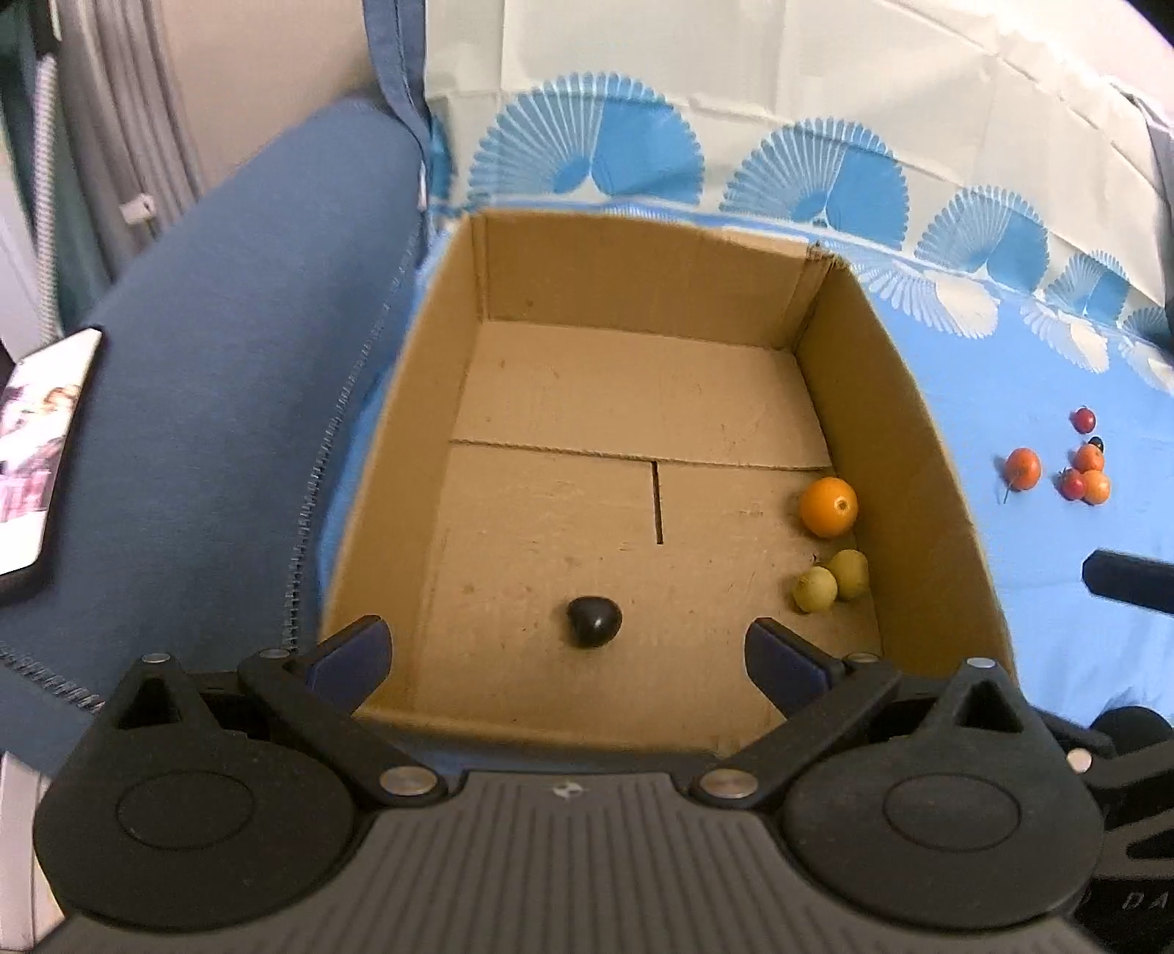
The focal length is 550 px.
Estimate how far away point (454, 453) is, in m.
0.348
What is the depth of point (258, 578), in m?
0.244
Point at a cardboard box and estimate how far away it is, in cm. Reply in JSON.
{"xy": [617, 405], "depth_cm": 38.1}
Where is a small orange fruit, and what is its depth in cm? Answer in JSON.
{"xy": [829, 508], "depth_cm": 30.4}
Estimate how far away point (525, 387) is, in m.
0.384
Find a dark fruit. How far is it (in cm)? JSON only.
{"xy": [596, 617], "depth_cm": 26.7}
